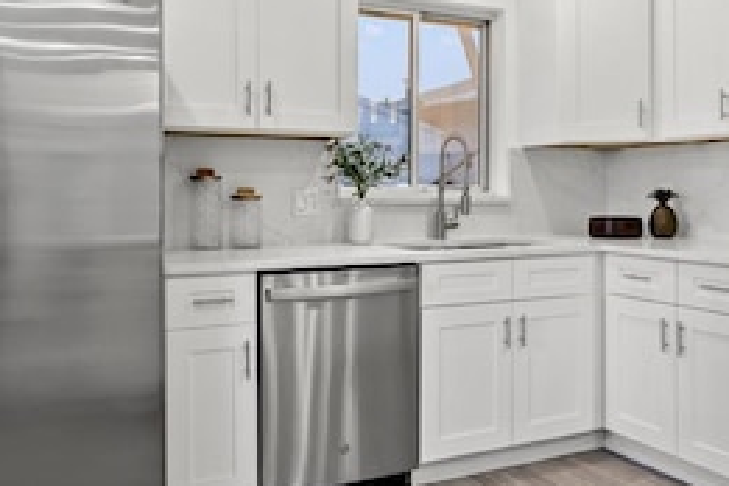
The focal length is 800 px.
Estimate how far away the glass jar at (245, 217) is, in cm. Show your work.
Opposite edges: (245, 186), (245, 249)
Actual size ≈ 26.2 cm
Size in pixels = 249 - 186 = 63 px
Depth = focal length * actual size / size in pixels = 800 * 26.2 / 63 = 332.7 cm
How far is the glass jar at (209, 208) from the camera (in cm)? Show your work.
Opposite edges: (206, 168), (207, 250)
Actual size ≈ 34.1 cm
Size in pixels = sqrt((207 - 206)^2 + (250 - 168)^2) = 82 px
Depth = focal length * actual size / size in pixels = 800 * 34.1 / 82 = 332.7 cm
